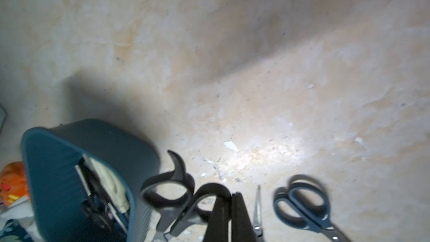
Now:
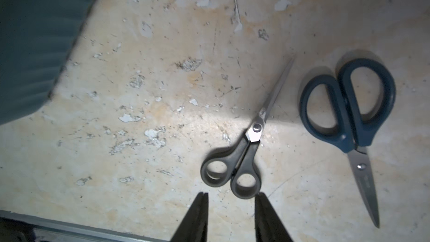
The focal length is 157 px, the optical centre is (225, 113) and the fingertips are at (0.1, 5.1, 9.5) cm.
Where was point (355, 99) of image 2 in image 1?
[303, 204]
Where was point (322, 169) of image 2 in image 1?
[312, 241]
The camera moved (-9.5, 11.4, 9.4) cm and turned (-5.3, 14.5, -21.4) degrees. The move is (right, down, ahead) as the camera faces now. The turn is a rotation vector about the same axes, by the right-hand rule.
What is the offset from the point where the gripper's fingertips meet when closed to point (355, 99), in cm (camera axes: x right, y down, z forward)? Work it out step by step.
In image 1: (303, 204)
Lens distortion: small
Without the rotation = (303, 204) rotated by (5.3, -14.5, 21.4) degrees = (226, 194)
Shift in x = 226 − 355 = -129 px
Pixels from centre = 226 − 225 = 1 px
Depth = (focal length × move right − pixels from centre × move ahead) / shift = (157 × (-9.5) − 1 × 9.4) / (-129) = (-1491.5 − 9.4) / (-129) = -1500.9 / (-129) = 11.6 cm
Right of the camera = (x − centre x) × depth / focal length = (355 − 225) × 11.6 / 157 = 9.6 cm
Down from the camera = (y − centre y) × depth / focal length = (99 − 113) × 11.6 / 157 = -1.0 cm
From the fingertips = (right, down, depth) − fingertips = (9.6, -1.0, 11.6) − (0.1, 5.1, 9.5) = (9.5, -6.1, 2.1) cm
Between the fingers? no
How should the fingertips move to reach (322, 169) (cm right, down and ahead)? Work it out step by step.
In image 1: (312, 241)
Lens distortion: small
Without the rotation = (312, 241) rotated by (5.3, -14.5, 21.4) degrees = (221, 225)
Shift in x = 221 − 322 = -101 px
Pixels from centre = 221 − 225 = -4 px
Depth = (focal length × move right − pixels from centre × move ahead) / shift = (157 × (-9.5) − (-4) × 9.4) / (-101) = (-1491.5 − (-37.6)) / (-101) = -1453.9 / (-101) = 14.4 cm
Right of the camera ≈ 8.9 cm
Down from the camera ≈ 4.8 cm
From the fingertips = (right, down, depth) − fingertips = (8.9, 4.8, 14.4) − (0.1, 5.1, 9.5) = (8.8, -0.3, 4.9) cm
Between the fingers? no
